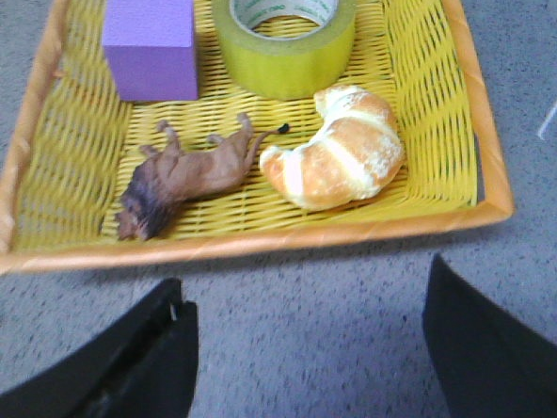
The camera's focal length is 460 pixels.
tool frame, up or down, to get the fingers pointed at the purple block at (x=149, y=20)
Move up.
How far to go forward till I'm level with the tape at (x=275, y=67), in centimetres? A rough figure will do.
25 centimetres more.
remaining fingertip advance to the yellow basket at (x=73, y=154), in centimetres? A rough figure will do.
I'd say 20 centimetres.
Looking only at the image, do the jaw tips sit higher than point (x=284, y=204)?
Nope.
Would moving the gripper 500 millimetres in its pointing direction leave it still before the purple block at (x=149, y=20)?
Nope.
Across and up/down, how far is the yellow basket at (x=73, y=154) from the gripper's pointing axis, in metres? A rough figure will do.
Shift 0.15 metres left and 0.02 metres down.
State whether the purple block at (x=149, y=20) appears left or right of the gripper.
Left, that's it.
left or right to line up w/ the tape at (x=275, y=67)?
Confirmed: left.
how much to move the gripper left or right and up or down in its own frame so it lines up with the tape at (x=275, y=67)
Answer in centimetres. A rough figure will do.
Move 2 centimetres left and 3 centimetres up.
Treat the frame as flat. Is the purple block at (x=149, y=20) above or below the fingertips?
The purple block at (x=149, y=20) appears above the fingertips in the frame.
